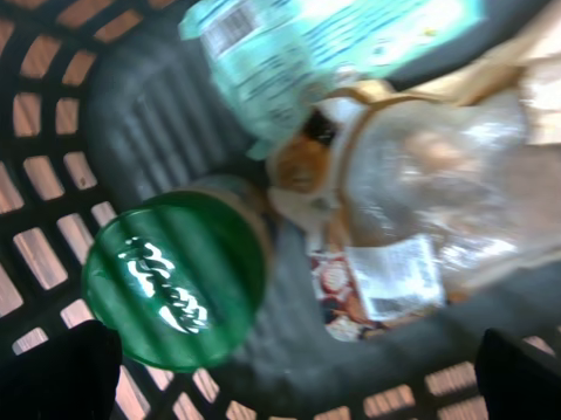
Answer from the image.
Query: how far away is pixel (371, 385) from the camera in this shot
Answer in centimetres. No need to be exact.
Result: approx. 20 cm
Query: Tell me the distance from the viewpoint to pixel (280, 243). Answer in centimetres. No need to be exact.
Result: approx. 21 cm
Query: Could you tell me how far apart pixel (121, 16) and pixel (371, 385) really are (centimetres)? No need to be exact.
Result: approx. 22 cm
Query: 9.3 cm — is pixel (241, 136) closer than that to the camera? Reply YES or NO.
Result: NO
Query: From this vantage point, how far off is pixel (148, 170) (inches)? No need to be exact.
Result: approx. 8 in
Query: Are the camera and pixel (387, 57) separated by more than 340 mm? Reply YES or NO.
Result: NO
